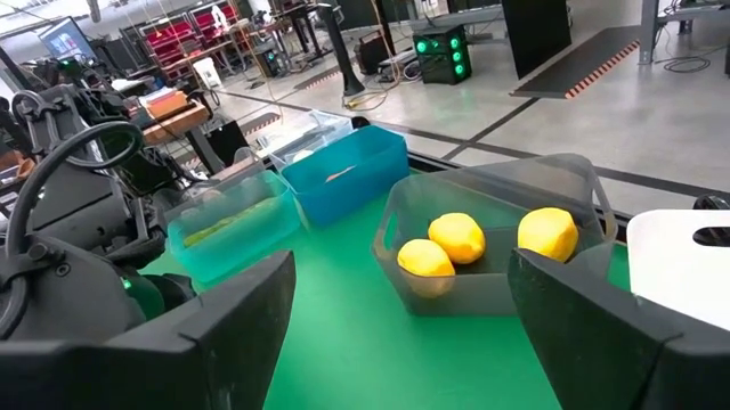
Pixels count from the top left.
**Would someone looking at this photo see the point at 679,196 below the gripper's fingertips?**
No.

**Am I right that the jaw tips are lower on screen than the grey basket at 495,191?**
Yes.

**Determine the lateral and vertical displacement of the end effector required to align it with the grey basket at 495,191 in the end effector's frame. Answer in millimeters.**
Go 143 millimeters to the right and 83 millimeters down.

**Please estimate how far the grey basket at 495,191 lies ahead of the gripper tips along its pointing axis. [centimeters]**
32.4 centimeters along the approach axis.

